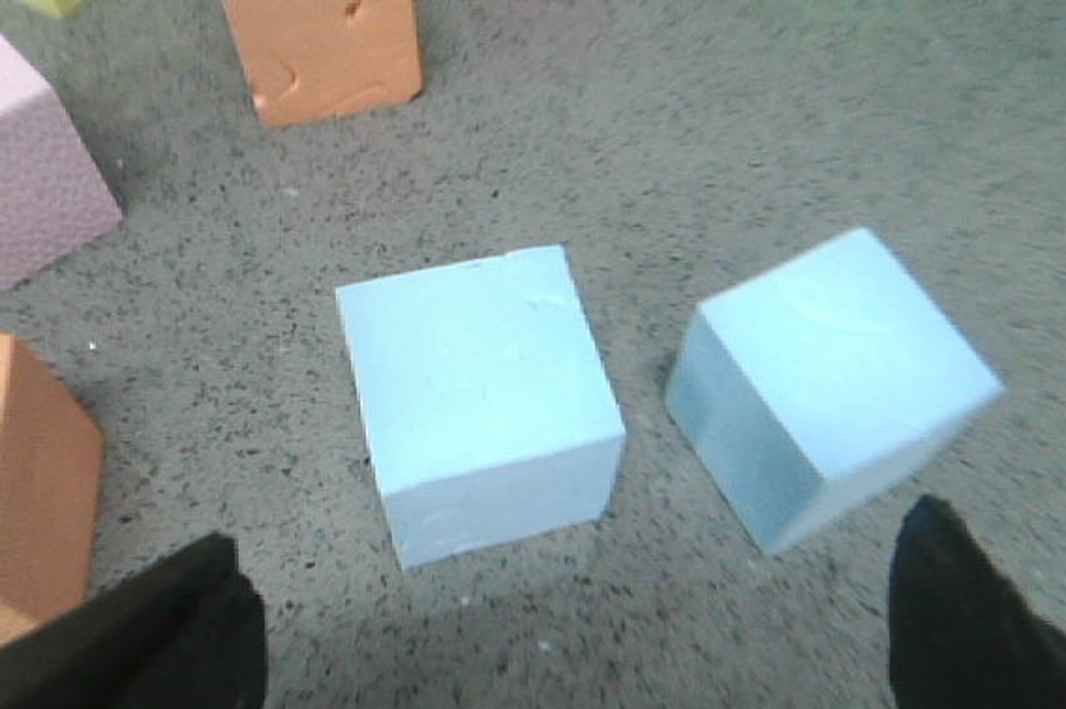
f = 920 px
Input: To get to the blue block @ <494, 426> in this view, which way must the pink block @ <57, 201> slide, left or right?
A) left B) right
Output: B
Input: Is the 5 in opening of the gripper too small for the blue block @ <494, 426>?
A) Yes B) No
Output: B
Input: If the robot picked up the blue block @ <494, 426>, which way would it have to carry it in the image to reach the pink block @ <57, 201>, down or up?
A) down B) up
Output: B
